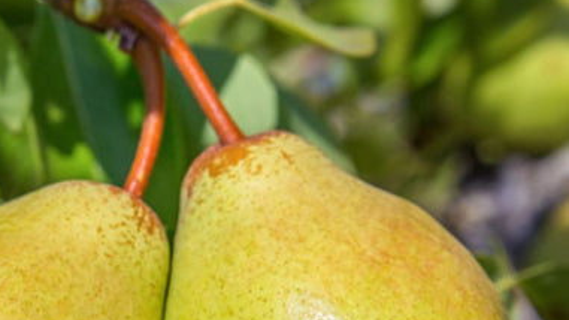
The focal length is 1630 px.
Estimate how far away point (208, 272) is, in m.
0.35
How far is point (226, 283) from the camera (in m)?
0.34
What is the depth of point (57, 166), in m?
0.44
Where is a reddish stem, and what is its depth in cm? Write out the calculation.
Pixel: (151, 117)
Endpoints: (141, 196), (153, 42)
Span in pixels = sqrt((153 - 141)**2 + (196 - 42)**2) = 154 px
Actual span ~ 3.6 cm
Depth = focal length * actual span / span in pixels = 1630 * 3.6 / 154 = 38.1 cm
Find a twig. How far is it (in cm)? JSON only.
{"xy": [99, 3], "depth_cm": 38.6}
